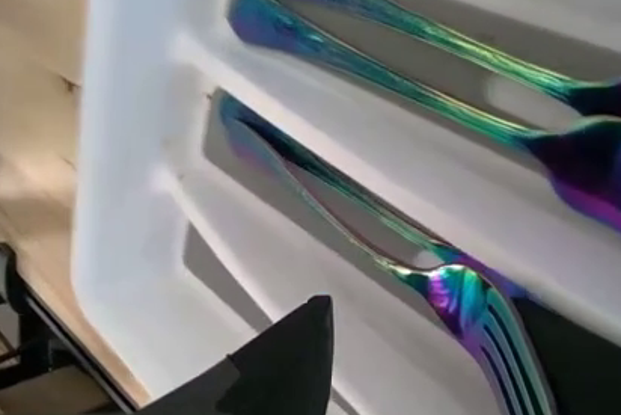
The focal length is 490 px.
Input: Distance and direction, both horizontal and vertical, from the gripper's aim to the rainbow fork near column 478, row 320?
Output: 1.7 centimetres right, 1.4 centimetres down.
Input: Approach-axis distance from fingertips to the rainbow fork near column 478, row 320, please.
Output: 2.1 centimetres.
